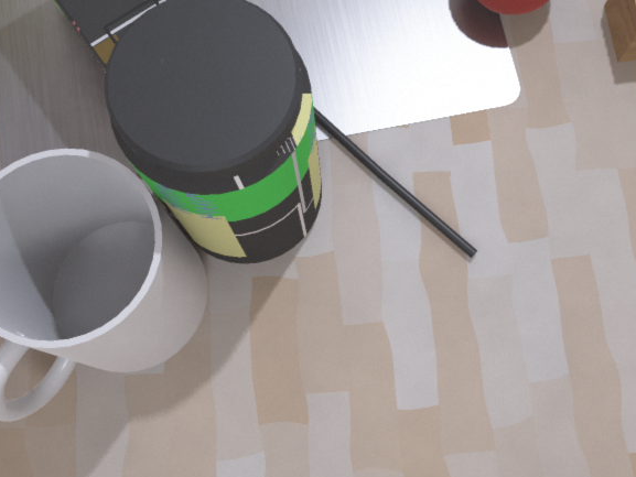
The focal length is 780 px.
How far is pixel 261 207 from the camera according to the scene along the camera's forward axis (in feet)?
1.150

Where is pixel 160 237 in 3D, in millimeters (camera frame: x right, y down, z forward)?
(-67, 0, 338)

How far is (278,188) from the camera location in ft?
1.120

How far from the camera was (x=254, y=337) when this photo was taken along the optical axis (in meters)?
0.435

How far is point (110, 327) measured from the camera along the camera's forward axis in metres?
0.329

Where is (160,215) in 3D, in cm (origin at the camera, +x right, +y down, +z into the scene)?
(-6.8, -1.0, 34.4)

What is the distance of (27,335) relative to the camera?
14.19 inches

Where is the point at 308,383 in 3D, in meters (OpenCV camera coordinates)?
(-0.005, 0.079, 0.427)

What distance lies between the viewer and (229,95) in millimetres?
308

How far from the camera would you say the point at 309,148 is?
1.140 feet

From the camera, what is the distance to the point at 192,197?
325 mm

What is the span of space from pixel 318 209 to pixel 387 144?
0.199ft

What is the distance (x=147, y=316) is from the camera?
350mm
